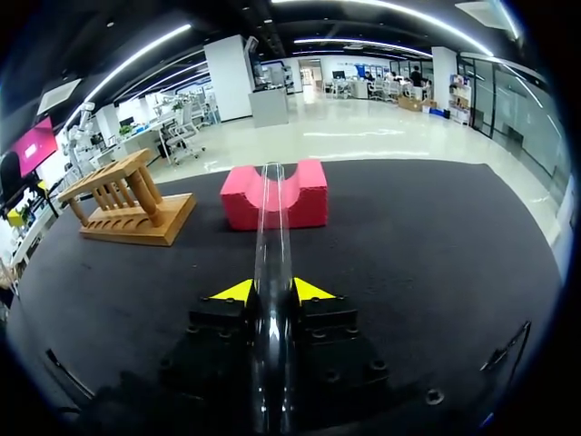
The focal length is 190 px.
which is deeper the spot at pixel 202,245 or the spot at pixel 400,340 The more distant is the spot at pixel 202,245.
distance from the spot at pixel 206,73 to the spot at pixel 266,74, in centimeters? 184.2cm or so.
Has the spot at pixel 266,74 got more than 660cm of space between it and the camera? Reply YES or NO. NO.
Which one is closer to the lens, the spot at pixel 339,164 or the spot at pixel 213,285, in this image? The spot at pixel 213,285 is nearer the lens.
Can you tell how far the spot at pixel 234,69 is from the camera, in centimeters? Roughly 374.2cm from the viewpoint.
